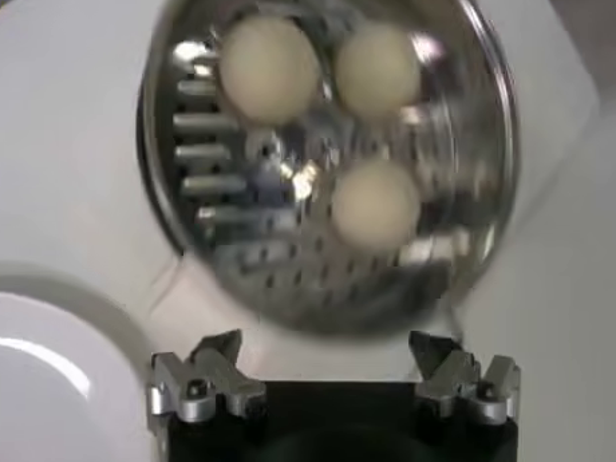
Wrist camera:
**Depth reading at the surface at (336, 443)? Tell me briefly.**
The distance from the camera to the surface at (336, 443) is 13.2 cm.

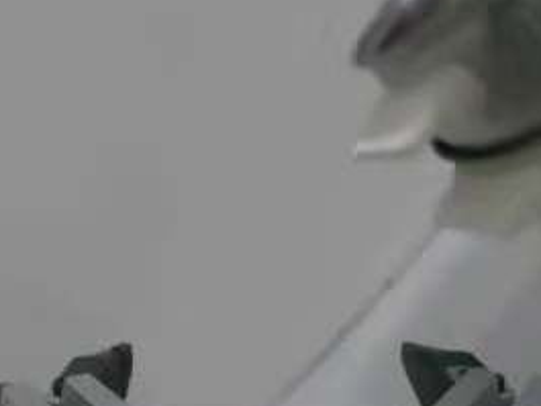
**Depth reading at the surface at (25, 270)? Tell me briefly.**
The distance from the camera to the surface at (25, 270) is 65.3 cm.

